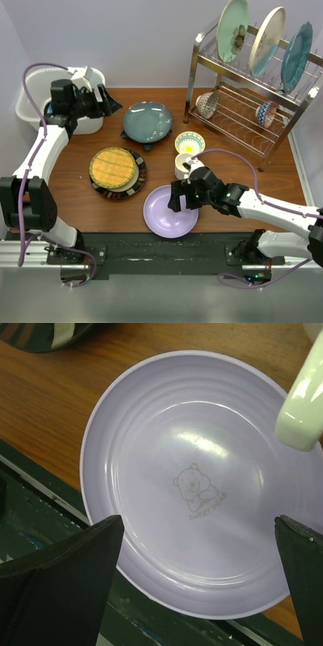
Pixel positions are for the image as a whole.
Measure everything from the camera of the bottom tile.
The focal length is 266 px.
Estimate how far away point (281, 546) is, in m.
0.141
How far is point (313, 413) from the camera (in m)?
0.080
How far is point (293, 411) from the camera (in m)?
0.083
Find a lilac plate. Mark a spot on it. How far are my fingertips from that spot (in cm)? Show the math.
Where the fingertips would meet: at (197, 520), depth ~ 14.9 cm
Lilac plate: at (201, 484), depth ~ 21.0 cm
Forward = object depth - fingertip depth = 21.0 - 14.9 = 6.1 cm
Right of the fingertips ~ 0.3 cm
Down from the fingertips ~ -2.1 cm
Straight-line distance = sqrt(forward**2 + right**2 + down**2) = sqrt(6.1**2 + 0.3**2 + (-2.1)**2) = 6.5 cm
